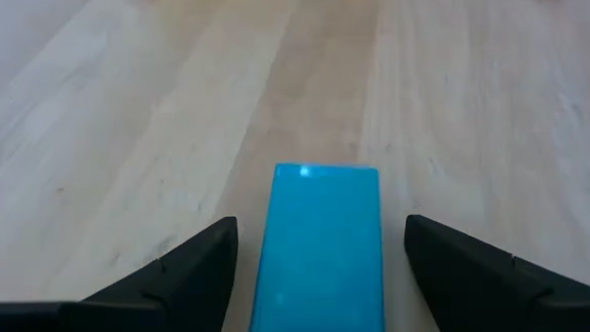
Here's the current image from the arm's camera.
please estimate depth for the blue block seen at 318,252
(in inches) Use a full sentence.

The range from the camera to the blue block seen at 318,252 is 3.4 in.

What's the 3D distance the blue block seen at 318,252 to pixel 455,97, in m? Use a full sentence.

A straight line from the blue block seen at 318,252 to pixel 455,97 would be 0.089 m long.

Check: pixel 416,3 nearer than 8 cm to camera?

no

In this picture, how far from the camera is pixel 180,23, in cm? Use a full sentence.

The z-distance from the camera to pixel 180,23 is 17.5 cm.

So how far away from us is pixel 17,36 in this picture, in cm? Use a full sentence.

Looking through the camera, pixel 17,36 is about 18.2 cm away.

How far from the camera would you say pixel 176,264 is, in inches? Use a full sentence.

In this image, the depth of pixel 176,264 is roughly 2.8 in.

